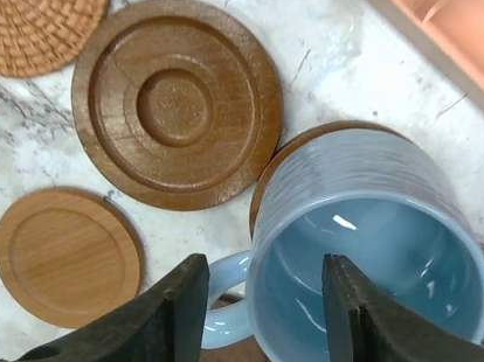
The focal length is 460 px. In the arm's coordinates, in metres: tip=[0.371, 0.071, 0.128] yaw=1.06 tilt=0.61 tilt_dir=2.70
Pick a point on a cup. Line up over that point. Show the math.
Cup: pixel (358, 194)
Going straight down, the gripper lands at: (268, 243)
Gap right in the image ≈ 0.031 m
Gap up in the image ≈ 0.018 m
Image right, in the arm's axes = (cos(yaw), sin(yaw)) = (cos(1.06), sin(1.06)) = (0.489, 0.872)
Image up, in the arm's axes = (-sin(yaw), cos(yaw)) = (-0.872, 0.489)
Move = gap right × image right + gap up × image up = 0.031 × (0.489, 0.872) + 0.018 × (-0.872, 0.489) = (-0.001, 0.036) m
Target = tip + move = (0.371, 0.071) + (-0.001, 0.036) = (0.370, 0.107) m
Distance to move = √((-0.001)² + 0.036²) = 0.036 m
Lined up to begin with (within 0.02 m)? 0.036 ≥ 0.02, so no
